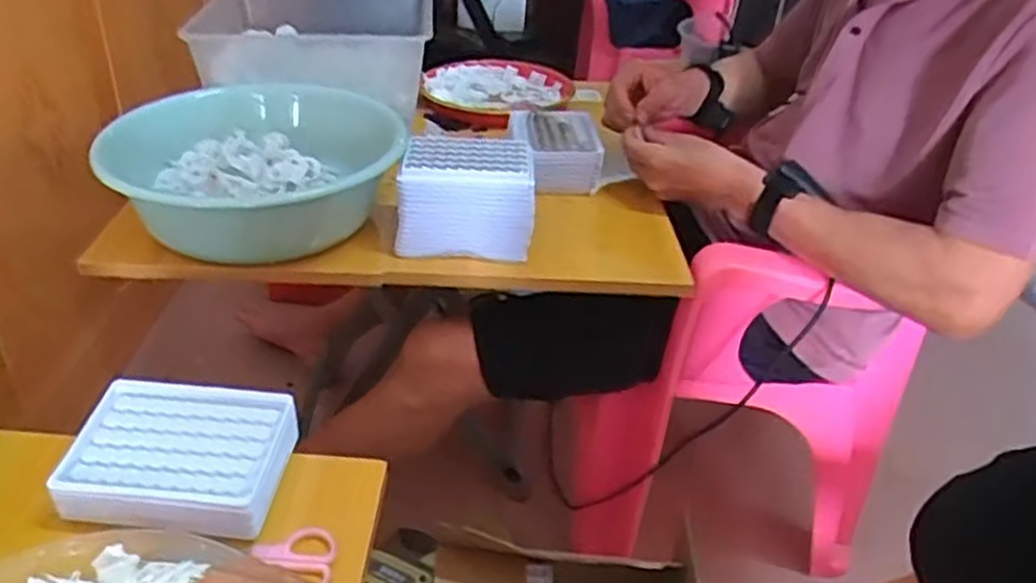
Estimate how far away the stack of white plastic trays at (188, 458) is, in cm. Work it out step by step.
Opposite edges: (71, 445), (285, 469)
Actual span ≈ 14.3 cm
Apparent span = √((285 - 71)² + (469 - 445)²) = 215 px
Focal length ≈ 800 px
Depth = focal length × actual span / apparent span = 800 × 14.3 / 215 = 53.2 cm
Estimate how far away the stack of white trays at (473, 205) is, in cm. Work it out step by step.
Opposite edges: (397, 197), (535, 197)
Actual span ≈ 13.8 cm
Apparent span = 535 - 397 = 138 px
Depth = focal length × actual span / apparent span = 800 × 13.8 / 138 = 80.0 cm
